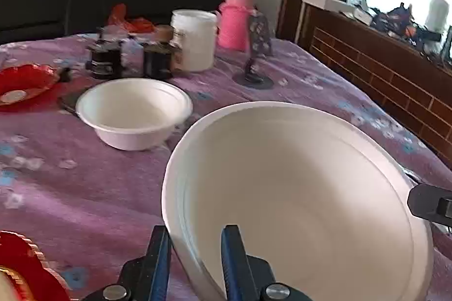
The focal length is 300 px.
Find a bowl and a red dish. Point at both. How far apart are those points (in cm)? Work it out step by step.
Bowl: pixel (134, 114), depth ≈ 38.3 cm
Red dish: pixel (6, 87), depth ≈ 44.4 cm
Gap across the image ≈ 26.3 cm
Depth gap = 44.4 - 38.3 = 6.1 cm
Straight-line distance = √(gap across the image² + depth gap²) = √(26.3² + 6.1²) = 27.0 cm
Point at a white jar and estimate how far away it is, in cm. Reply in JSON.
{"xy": [193, 26], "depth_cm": 50.7}
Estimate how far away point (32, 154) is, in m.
0.317
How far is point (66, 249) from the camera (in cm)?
22.6
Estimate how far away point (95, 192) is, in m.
0.284
